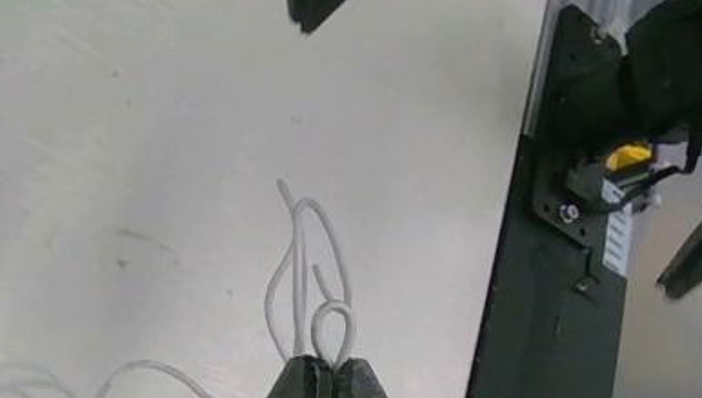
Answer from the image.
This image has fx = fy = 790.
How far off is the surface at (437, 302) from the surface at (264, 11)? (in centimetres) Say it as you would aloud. twenty-one centimetres
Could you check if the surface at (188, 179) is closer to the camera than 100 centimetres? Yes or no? yes
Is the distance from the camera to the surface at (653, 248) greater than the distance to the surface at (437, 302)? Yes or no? yes
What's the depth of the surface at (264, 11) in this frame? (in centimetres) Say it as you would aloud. forty-eight centimetres
